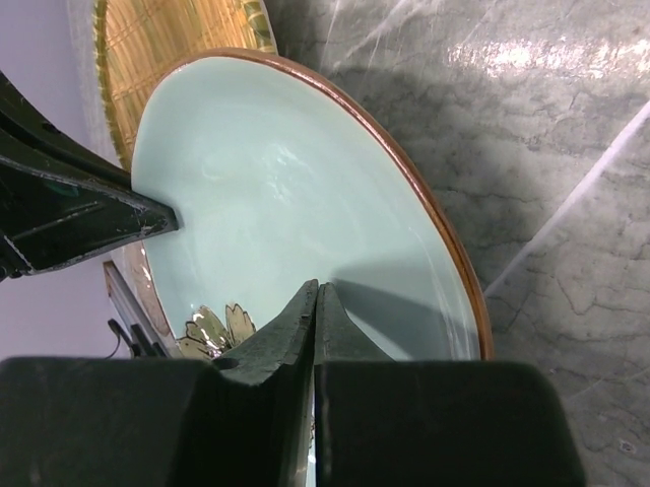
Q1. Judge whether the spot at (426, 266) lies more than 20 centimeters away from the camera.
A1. no

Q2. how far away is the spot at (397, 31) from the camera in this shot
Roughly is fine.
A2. 13 centimeters

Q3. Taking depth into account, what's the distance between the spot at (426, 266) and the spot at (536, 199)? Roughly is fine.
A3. 3 centimeters

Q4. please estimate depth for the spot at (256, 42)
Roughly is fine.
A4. 15 centimeters

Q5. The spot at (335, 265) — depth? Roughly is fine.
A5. 15 centimeters

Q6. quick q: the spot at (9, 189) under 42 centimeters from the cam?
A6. yes

